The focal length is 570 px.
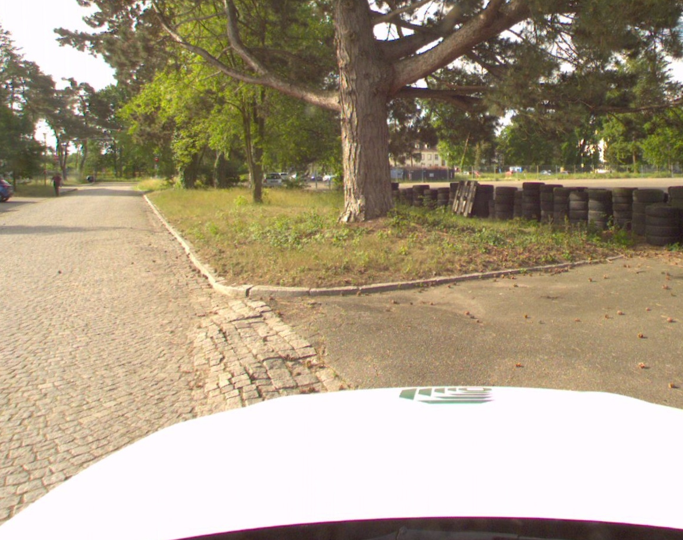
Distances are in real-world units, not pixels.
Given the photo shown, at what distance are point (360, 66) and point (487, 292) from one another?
18.8 ft

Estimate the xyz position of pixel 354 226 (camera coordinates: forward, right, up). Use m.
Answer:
(10.55, 0.31, 0.80)

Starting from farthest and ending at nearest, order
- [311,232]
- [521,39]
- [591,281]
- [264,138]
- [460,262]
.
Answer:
[264,138], [311,232], [460,262], [591,281], [521,39]

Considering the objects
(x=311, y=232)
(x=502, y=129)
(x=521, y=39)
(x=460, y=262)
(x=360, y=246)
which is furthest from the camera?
(x=502, y=129)

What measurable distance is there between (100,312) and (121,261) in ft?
14.0

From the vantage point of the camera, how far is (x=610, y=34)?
4.37m

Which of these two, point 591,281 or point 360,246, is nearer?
point 591,281

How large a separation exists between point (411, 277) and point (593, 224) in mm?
5451

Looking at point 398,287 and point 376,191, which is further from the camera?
point 376,191

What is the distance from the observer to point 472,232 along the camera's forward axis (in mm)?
10905

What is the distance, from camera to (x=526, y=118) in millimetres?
8900

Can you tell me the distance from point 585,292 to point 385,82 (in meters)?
6.00

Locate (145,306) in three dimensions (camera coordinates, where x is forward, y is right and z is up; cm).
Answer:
(738, -222, -37)

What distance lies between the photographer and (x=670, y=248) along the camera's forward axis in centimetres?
962

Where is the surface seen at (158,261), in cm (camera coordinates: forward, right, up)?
(1127, -321, 23)

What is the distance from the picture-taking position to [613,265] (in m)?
8.25

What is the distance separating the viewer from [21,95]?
84.5 meters

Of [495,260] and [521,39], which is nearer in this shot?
[521,39]

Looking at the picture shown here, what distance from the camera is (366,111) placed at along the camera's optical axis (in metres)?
10.7

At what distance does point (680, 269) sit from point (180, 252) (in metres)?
9.43

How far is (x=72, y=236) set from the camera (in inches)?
632

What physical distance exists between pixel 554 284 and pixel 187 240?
9082mm

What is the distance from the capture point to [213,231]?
1352 cm
